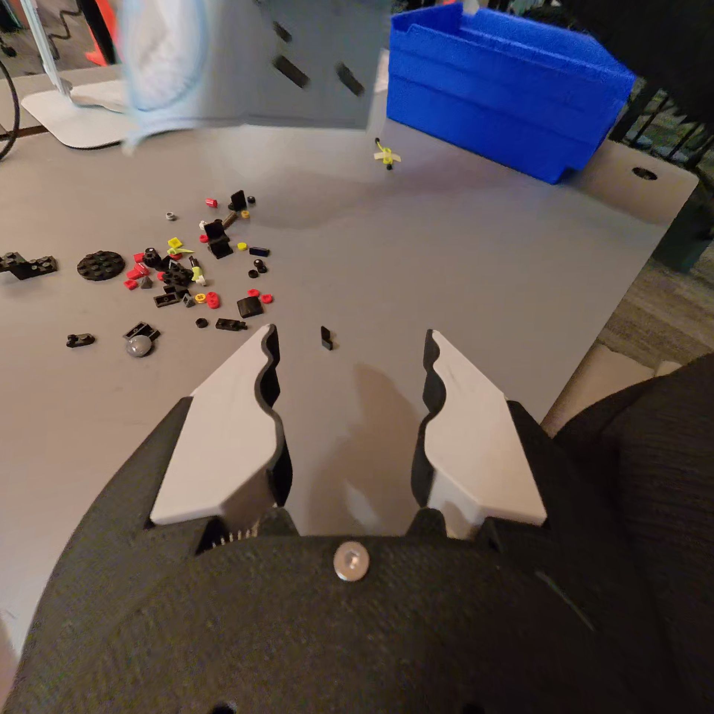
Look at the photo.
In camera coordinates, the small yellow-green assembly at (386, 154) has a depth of 15.2 inches.
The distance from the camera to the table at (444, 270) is 11.1 inches.
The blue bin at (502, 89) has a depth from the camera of 13.8 inches.
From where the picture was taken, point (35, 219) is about 10.5 inches away.
